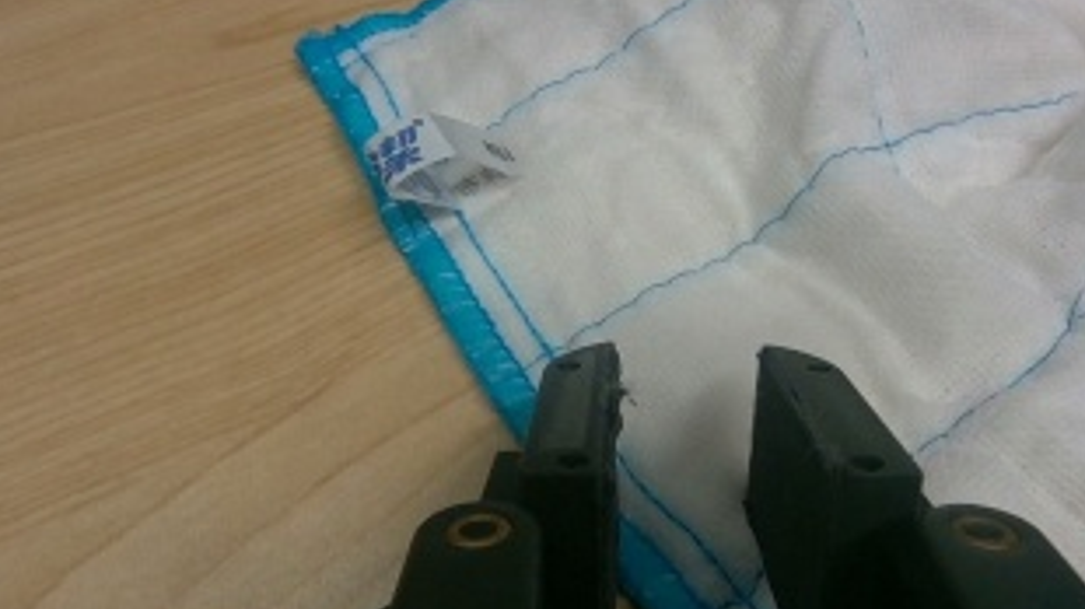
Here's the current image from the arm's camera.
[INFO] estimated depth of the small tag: 5 inches
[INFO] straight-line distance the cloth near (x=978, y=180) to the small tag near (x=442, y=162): 4 inches
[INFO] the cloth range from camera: 6 inches
